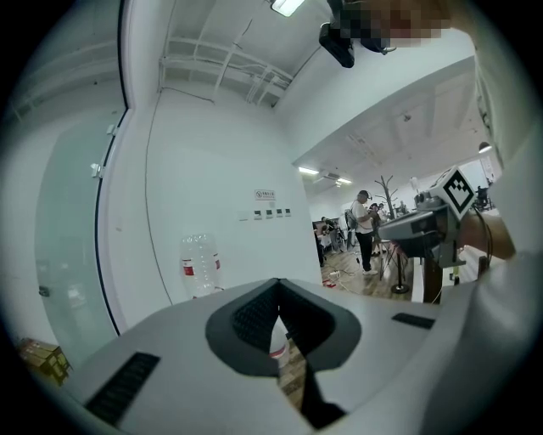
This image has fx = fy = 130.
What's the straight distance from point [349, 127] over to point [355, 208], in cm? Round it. 183 centimeters.
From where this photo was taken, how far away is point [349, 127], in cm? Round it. 110 centimeters.
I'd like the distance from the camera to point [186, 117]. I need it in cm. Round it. 101 centimeters.
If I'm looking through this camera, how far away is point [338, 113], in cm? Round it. 109 centimeters.
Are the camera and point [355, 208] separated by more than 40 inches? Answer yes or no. Yes.
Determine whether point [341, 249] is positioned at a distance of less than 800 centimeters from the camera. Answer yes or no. Yes.
